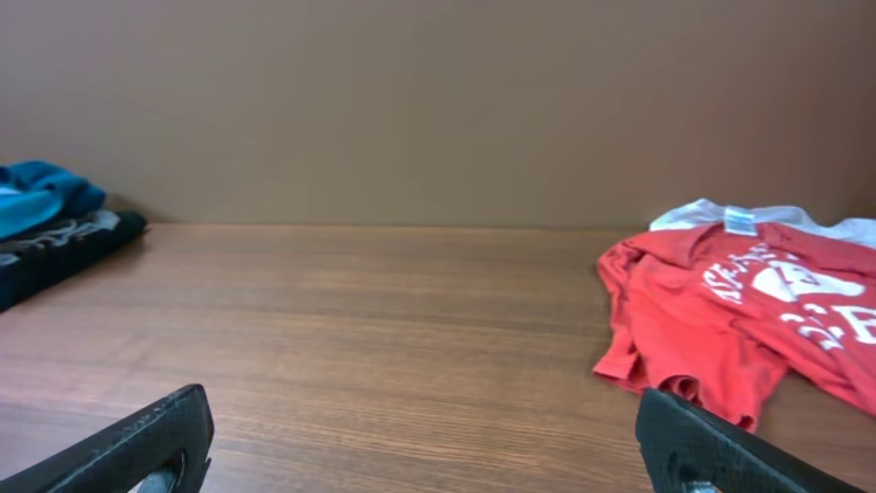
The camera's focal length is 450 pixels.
- lateral correction for the red cloth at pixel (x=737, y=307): right
- the red cloth forward distance from tips along the gripper's pointing direction (meters): 0.265
